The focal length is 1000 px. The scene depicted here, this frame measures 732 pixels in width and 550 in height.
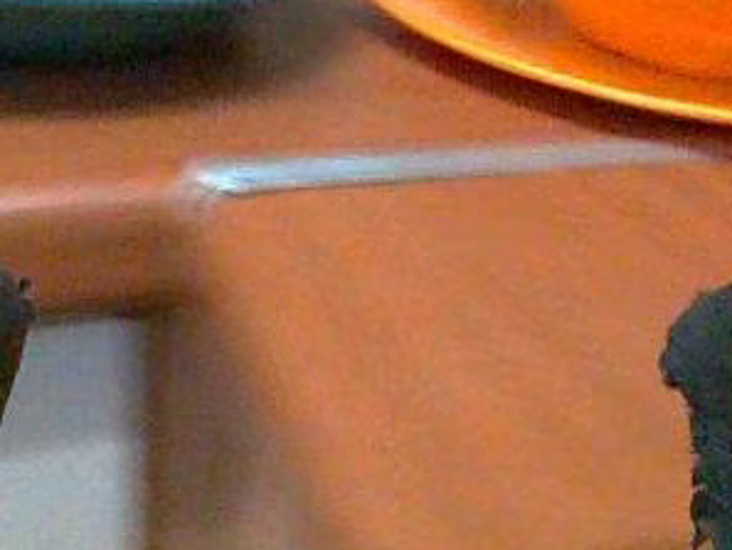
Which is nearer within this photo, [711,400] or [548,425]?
[711,400]

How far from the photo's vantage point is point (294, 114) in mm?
283

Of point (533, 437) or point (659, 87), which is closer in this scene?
point (533, 437)

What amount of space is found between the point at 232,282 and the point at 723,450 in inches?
5.52

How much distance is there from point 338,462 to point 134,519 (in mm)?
172

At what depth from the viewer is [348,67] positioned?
31.8 cm

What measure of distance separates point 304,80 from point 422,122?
4.3 centimetres

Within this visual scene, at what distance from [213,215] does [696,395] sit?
0.519 feet

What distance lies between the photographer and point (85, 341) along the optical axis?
0.869ft

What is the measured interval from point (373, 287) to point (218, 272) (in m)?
0.037

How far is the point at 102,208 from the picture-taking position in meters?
0.232

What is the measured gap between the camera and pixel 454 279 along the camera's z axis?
0.221 meters

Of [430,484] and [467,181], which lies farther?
[467,181]

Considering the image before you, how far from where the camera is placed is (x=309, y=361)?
0.627ft

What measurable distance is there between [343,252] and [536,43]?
152 millimetres

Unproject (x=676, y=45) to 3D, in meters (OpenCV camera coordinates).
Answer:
(0.098, -0.073, 0.320)

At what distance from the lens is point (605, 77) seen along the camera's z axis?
0.313 m

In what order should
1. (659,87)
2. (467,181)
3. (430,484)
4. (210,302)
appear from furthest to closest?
(659,87), (467,181), (210,302), (430,484)

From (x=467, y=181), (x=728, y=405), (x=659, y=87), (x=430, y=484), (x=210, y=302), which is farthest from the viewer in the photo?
(x=659, y=87)

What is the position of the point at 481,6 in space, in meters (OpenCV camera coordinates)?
(0.043, -0.102, 0.374)

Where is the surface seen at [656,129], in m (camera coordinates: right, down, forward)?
(0.086, -0.044, 0.301)

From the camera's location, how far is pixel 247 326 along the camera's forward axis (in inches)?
8.21

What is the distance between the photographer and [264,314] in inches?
8.02
